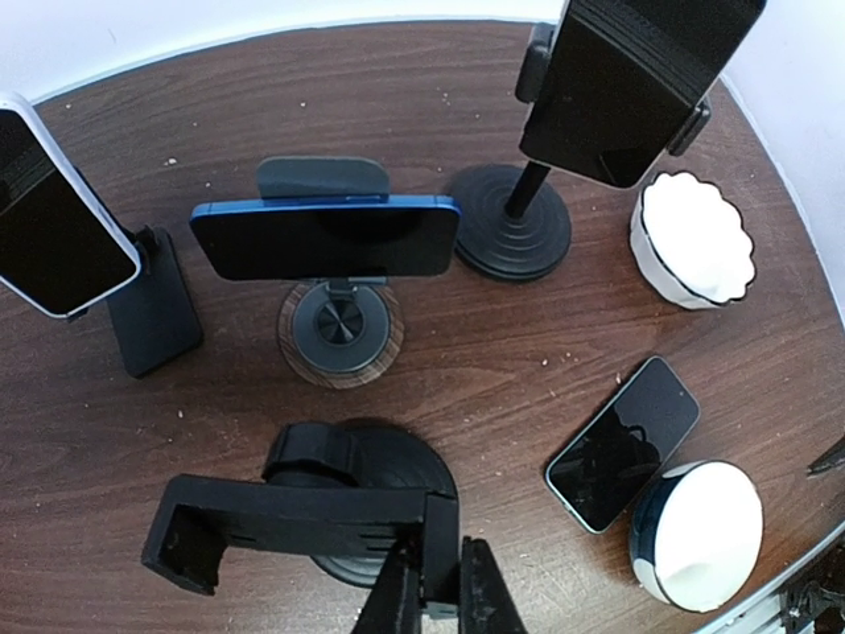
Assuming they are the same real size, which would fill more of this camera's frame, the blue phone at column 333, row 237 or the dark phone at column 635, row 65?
the dark phone
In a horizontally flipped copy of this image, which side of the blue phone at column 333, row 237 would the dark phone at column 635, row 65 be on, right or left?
left
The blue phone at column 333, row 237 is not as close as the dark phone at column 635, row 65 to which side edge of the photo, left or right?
right
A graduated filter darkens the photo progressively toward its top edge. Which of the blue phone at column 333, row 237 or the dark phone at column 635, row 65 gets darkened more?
the dark phone
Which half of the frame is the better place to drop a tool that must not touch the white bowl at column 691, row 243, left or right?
left
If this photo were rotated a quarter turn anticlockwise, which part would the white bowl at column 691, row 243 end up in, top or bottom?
top
